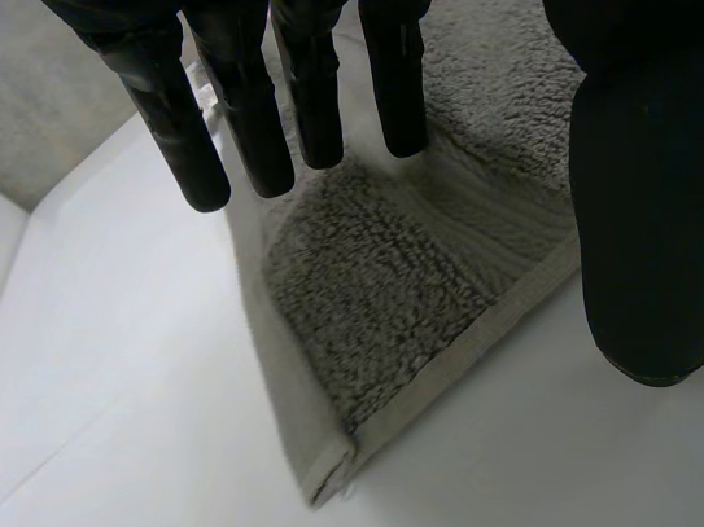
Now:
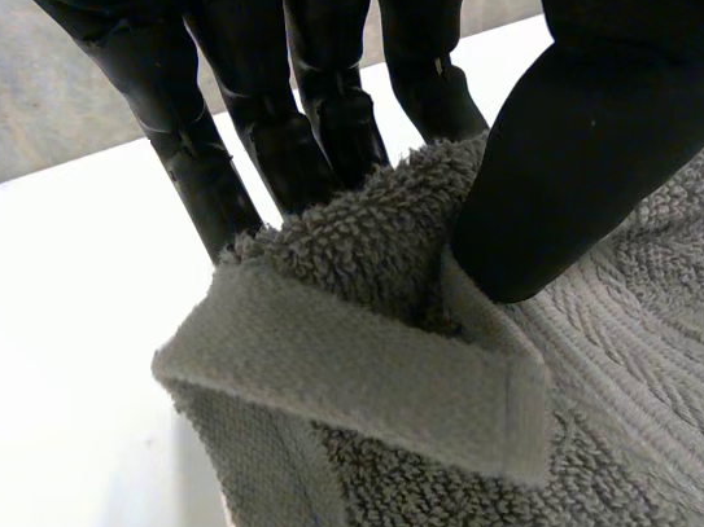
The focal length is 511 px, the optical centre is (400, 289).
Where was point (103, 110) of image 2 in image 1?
[103, 97]
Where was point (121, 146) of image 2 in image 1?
[129, 121]
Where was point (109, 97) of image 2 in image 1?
[103, 84]
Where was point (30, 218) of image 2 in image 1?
[89, 184]
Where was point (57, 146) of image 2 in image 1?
[84, 140]
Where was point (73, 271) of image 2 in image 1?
[134, 187]
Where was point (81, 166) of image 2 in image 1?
[107, 145]
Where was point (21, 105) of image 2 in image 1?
[45, 115]
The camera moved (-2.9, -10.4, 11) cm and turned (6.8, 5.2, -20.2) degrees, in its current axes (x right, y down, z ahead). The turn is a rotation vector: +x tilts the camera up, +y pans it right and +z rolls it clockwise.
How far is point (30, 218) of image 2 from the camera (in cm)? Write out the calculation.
Same point in image 1: (89, 184)
Lens distortion: small
With the camera's turn undone = (89, 184) rotated by (-6.8, -5.2, 20.2) degrees = (81, 130)
Disparity in y = 130 - 218 = -88 px
Pixels from centre = 130 - 289 = -159 px
Depth = (focal length * move down - pixels from centre * move ahead) / disparity = (511 * (-10.4) - (-159) * 11) / (-88) = (-5314.4 - (-1749)) / (-88) = -3565.4 / (-88) = 40.5 cm
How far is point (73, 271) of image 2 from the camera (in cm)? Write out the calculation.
Same point in image 1: (134, 187)
Lens distortion: small
With the camera's turn undone = (134, 187) rotated by (-6.8, -5.2, 20.2) degrees = (125, 149)
Disparity in y = 149 - 271 = -122 px
Pixels from centre = 149 - 289 = -140 px
Depth = (focal length * move down - pixels from centre * move ahead) / disparity = (511 * (-10.4) - (-140) * 11) / (-122) = (-5314.4 - (-1540)) / (-122) = -3774.4 / (-122) = 30.9 cm
